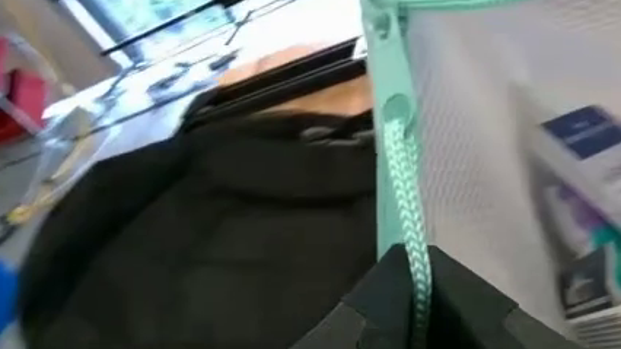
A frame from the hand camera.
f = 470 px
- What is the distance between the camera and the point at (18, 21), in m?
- Its depth is about 3.359 m.
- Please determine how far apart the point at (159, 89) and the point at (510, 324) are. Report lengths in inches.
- That's roughly 137.4 in.
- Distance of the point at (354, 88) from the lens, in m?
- I'd estimate 0.598 m.
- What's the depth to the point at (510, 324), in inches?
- Somewhere near 2.5 in.
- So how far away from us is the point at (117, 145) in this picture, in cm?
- I'd say 313.6 cm.
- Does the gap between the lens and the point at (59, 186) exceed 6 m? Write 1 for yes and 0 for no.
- 0
